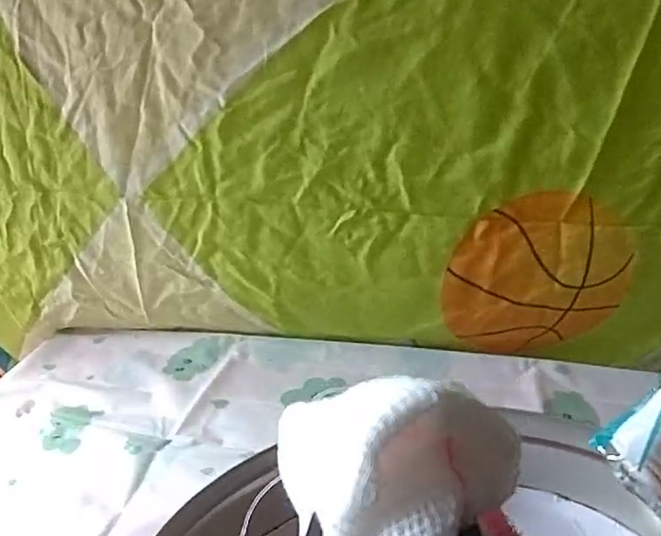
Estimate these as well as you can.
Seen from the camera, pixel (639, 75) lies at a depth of 0.305 m.
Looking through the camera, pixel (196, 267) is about 0.420 m away.
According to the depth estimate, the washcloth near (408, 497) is 0.094 m from the camera.
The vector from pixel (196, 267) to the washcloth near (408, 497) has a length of 0.351 m.
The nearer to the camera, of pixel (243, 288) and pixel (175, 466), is pixel (175, 466).
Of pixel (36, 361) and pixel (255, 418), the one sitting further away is pixel (36, 361).
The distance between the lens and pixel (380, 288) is 0.402 m.
